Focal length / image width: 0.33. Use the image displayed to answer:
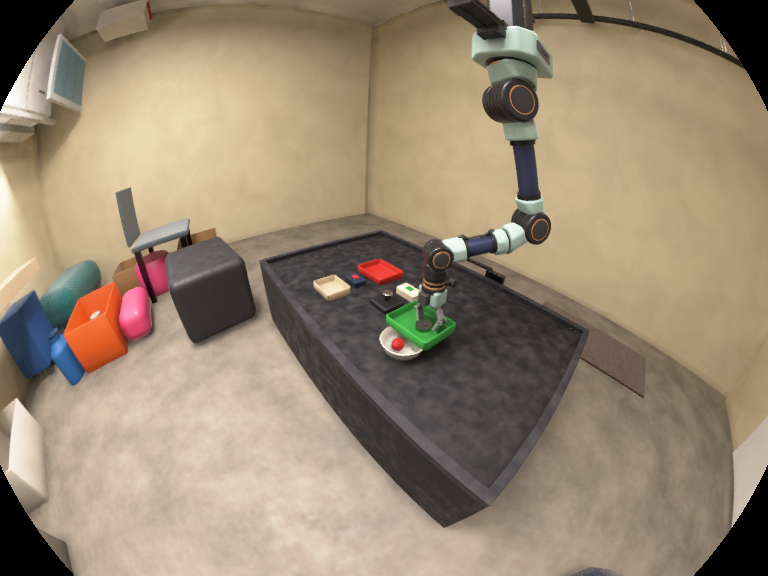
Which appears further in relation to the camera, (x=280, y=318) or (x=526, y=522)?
(x=280, y=318)

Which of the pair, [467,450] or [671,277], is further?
[671,277]

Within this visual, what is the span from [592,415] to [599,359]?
0.484 metres

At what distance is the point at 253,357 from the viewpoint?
1.183 meters

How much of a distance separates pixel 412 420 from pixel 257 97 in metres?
3.203

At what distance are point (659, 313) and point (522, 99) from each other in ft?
6.849

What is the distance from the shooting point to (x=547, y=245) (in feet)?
6.169

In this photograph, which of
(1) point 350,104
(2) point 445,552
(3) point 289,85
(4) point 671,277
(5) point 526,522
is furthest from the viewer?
(1) point 350,104

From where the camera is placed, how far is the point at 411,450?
0.519m

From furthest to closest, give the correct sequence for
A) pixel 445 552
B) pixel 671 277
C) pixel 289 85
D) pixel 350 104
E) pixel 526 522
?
pixel 350 104
pixel 289 85
pixel 671 277
pixel 526 522
pixel 445 552

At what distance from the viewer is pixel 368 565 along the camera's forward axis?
1.430 feet

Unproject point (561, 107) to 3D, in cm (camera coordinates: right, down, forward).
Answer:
(141.8, -144.2, 131.8)

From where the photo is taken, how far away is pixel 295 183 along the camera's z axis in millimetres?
2845

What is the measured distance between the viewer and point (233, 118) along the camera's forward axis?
1988mm

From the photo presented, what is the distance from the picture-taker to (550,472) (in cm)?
66.7

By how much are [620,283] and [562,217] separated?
0.739 meters

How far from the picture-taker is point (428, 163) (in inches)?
102.66

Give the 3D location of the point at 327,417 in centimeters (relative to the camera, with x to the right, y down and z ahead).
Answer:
(-23.2, 53.1, 93.6)

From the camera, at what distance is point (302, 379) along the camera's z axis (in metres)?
1.099

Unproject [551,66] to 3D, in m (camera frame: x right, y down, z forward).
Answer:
(0.431, -0.570, 0.373)

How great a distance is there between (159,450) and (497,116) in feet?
5.480

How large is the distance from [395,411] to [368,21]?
13.859 ft

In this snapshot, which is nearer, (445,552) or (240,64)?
(445,552)
